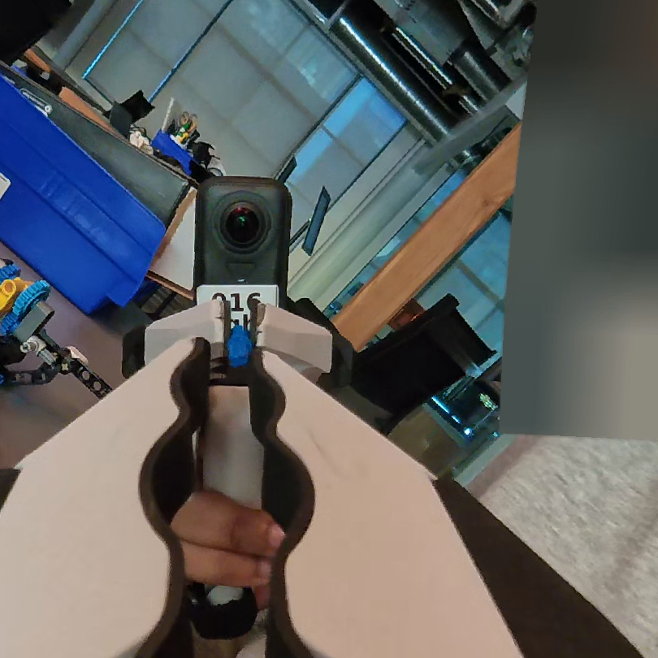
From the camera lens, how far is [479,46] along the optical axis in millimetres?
5320

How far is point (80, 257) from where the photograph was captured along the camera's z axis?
0.527 m

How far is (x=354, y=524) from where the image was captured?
0.279ft

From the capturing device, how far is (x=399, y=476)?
95 mm

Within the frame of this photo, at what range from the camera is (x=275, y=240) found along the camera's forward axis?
31.3 cm
